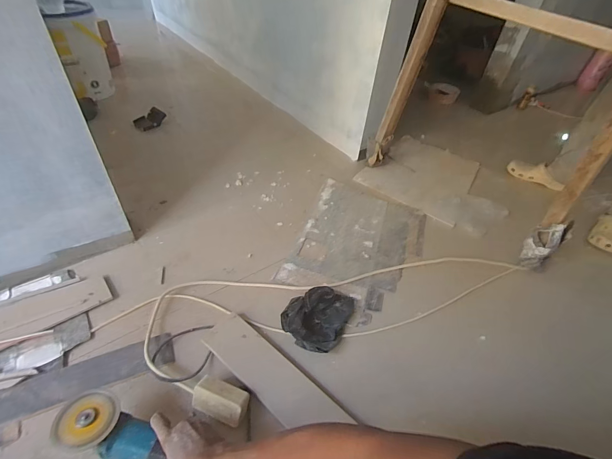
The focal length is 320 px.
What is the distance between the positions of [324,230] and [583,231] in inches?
37.66

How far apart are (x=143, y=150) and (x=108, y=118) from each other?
327mm

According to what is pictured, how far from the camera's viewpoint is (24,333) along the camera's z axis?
71.6 cm

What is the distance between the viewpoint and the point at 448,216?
114.3 cm

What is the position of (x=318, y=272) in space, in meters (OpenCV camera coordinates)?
(0.035, 0.122, 0.927)

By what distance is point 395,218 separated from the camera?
3.707ft

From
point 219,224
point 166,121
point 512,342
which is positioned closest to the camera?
point 512,342

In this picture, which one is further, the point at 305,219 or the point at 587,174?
the point at 305,219

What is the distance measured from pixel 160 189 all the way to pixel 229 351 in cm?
66.7

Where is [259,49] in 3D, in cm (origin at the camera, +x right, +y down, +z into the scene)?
(-23.1, -89.7, 160.7)

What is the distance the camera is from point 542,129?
68.70 inches

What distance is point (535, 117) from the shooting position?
6.023 ft

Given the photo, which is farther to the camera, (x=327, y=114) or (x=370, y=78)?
(x=327, y=114)

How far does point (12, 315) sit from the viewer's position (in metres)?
0.742

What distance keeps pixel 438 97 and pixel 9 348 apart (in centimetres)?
203.5

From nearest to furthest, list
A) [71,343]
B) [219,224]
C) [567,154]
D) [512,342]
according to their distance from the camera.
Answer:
[71,343]
[512,342]
[219,224]
[567,154]

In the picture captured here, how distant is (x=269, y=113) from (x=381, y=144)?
574mm

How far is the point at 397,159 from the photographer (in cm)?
140.4

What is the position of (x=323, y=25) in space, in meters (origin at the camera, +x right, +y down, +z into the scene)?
(0.067, -0.761, 1.205)

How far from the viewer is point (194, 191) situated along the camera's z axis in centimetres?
115.3

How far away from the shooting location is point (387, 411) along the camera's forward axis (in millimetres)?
694

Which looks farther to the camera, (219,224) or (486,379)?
(219,224)

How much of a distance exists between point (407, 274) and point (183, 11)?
2257mm
